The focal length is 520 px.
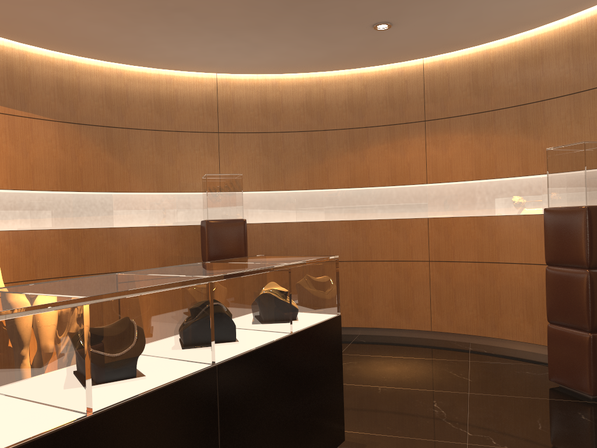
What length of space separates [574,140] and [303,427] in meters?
3.91

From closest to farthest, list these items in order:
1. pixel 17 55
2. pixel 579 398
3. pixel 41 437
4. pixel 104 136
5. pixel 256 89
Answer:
1. pixel 41 437
2. pixel 579 398
3. pixel 17 55
4. pixel 104 136
5. pixel 256 89

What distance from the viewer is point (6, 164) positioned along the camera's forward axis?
16.7ft

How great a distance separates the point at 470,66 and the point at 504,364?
3.23 metres

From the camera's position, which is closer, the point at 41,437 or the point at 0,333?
the point at 0,333

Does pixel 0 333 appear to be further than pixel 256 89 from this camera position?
No

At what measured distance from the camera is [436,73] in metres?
6.05

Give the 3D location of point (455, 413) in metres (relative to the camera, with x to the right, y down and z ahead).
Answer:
(1.16, 1.39, 3.81)

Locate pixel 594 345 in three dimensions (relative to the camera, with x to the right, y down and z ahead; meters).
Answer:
(2.27, 0.93, 3.96)

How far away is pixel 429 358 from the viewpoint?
17.5 feet

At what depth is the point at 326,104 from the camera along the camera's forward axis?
6546mm

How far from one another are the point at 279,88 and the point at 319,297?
418 cm

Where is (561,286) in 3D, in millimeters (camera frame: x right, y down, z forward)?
(2139, 509, 4201)

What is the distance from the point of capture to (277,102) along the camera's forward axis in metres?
6.59

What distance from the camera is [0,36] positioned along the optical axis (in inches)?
195

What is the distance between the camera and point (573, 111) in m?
4.98

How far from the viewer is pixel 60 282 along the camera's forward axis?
211 cm

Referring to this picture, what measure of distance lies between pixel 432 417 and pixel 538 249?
8.02 ft

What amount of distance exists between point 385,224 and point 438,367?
1.97 metres

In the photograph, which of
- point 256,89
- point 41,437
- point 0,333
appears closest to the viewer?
point 0,333

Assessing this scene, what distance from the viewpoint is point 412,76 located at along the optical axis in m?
6.20

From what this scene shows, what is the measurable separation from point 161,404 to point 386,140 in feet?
16.5

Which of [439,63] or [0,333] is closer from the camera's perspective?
[0,333]
